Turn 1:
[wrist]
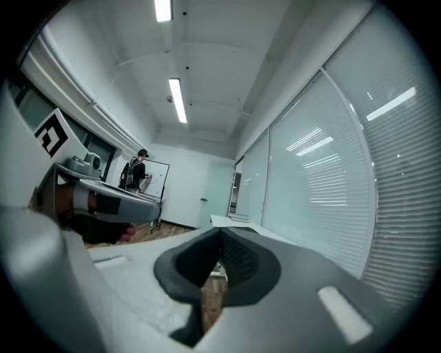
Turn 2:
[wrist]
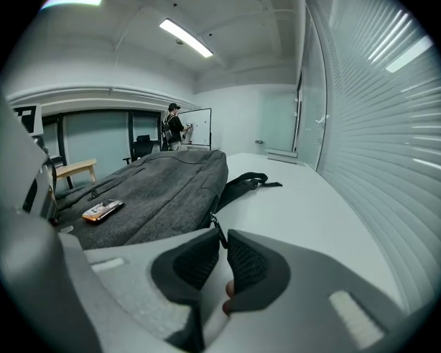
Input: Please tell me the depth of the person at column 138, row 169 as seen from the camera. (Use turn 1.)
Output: 6.3 ft from the camera.
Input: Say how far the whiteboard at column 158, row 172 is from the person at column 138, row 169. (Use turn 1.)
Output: About 2.1 ft apart.
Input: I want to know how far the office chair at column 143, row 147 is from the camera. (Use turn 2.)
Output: That's 7.6 ft.
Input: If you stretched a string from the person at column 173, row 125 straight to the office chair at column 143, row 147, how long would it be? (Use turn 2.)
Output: It comes to 3.1 ft.
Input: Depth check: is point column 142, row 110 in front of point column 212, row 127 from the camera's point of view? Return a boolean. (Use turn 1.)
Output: True
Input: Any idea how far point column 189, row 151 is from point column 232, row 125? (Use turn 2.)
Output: About 9.7 ft apart.
